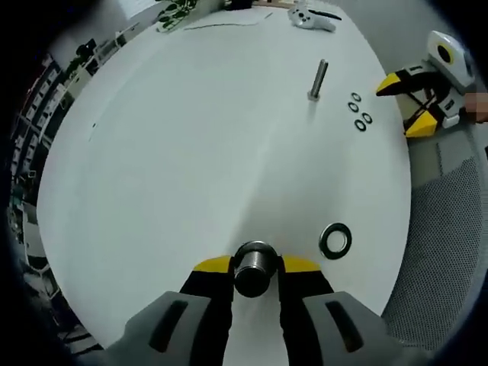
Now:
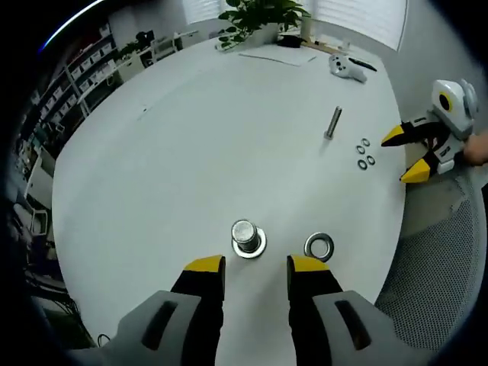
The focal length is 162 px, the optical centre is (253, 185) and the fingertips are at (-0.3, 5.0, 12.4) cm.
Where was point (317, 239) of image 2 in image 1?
[333, 231]
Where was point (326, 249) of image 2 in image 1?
[344, 241]
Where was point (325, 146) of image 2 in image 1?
[312, 109]
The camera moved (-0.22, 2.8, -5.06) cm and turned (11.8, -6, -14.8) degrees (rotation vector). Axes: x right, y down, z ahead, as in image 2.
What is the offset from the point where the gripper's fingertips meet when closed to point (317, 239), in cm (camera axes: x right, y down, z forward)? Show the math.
Same point in image 1: (333, 231)
Lens distortion: significant, but it mostly cancels in the depth
Without the rotation = (333, 231) rotated by (-11.8, 6, 14.8) degrees = (343, 299)
Disparity in y = 299 − 239 = 60 px
Pixels from centre = 299 − 185 = 114 px
Depth = (focal length × move down − pixels from centre × move ahead) / disparity = (162 × 2.8 − 114 × (-5.06)) / 60 = (453.6 − (-576.84)) / 60 = 1030.44 / 60 = 17.2 cm
Right of the camera ≈ 7.5 cm
Down from the camera ≈ 6.3 cm
From the fingertips = (right, down, depth) − fingertips = (7.5, 6.3, 17.2) − (-0.3, 5.0, 12.4) = (7.8, 1.3, 4.8) cm
Would the fingertips close on that exact spot? no
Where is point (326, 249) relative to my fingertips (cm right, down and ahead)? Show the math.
Same point in image 1: (344, 241)
Lens distortion: significant, but it mostly cancels in the depth
Without the rotation = (344, 241) rotated by (-11.8, 6, 14.8) degrees = (355, 316)
Disparity in y = 316 − 249 = 67 px
Pixels from centre = 316 − 185 = 131 px
Depth = (focal length × move down − pixels from centre × move ahead) / disparity = (162 × 2.8 − 131 × (-5.06)) / 67 = (453.6 − (-662.86)) / 67 = 1116.46 / 67 = 16.7 cm
Right of the camera ≈ 8.6 cm
Down from the camera ≈ 7.6 cm
From the fingertips = (right, down, depth) − fingertips = (8.6, 7.6, 16.7) − (-0.3, 5.0, 12.4) = (8.9, 2.6, 4.3) cm
Would the fingertips close on that exact spot? no
